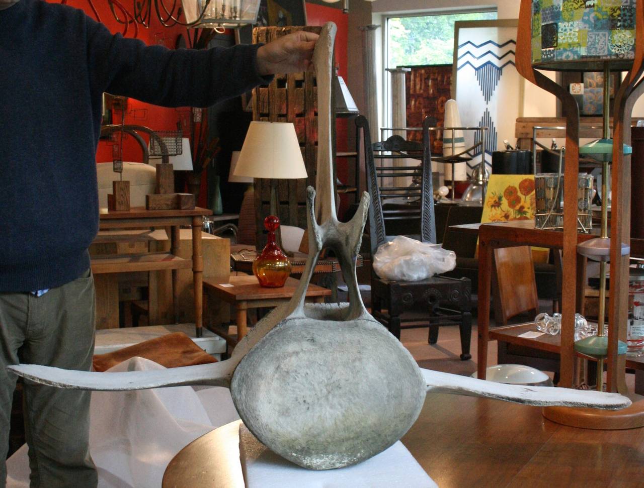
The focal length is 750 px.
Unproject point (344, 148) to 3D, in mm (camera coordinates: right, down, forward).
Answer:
(294, -1263, 9898)

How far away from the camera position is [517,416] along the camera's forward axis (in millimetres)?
1538

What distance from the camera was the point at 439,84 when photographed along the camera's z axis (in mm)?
9438

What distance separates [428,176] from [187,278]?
1.84 m

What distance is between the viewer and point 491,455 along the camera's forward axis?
1.34 metres

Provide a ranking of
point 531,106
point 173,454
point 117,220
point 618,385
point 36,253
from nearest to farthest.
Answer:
point 36,253
point 618,385
point 173,454
point 117,220
point 531,106

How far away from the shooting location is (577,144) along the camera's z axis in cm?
178

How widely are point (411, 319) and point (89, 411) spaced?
3.02 meters

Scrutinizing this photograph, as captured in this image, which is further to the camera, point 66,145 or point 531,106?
point 531,106

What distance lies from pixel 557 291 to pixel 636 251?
75.1 inches

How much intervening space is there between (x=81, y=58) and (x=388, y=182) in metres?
8.13

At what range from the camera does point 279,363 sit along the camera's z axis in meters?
0.98

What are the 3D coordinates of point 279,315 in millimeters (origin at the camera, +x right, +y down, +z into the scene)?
(-61, 104, 1092)

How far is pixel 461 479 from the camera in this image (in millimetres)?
1248

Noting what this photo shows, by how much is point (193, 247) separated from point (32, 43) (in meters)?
2.28

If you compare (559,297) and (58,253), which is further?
(559,297)

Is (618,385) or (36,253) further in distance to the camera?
(618,385)

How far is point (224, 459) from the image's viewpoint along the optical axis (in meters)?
1.27

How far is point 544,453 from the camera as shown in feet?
4.45

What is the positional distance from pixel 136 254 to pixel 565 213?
2559 millimetres

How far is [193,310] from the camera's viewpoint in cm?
416

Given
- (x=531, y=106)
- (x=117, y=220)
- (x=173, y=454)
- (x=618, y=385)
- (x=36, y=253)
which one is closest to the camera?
(x=36, y=253)

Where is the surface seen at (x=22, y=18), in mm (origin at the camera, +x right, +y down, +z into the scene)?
(-598, -451, 1503)
